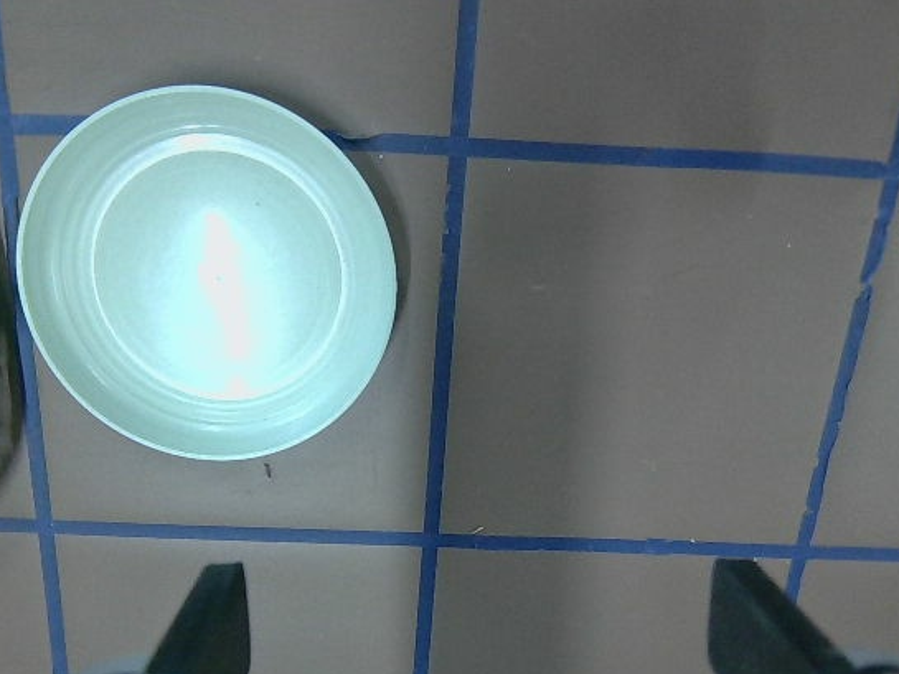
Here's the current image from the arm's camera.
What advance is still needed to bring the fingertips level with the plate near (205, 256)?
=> about 27.2 cm
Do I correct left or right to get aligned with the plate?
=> left
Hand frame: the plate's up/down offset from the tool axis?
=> up: 5.6 cm
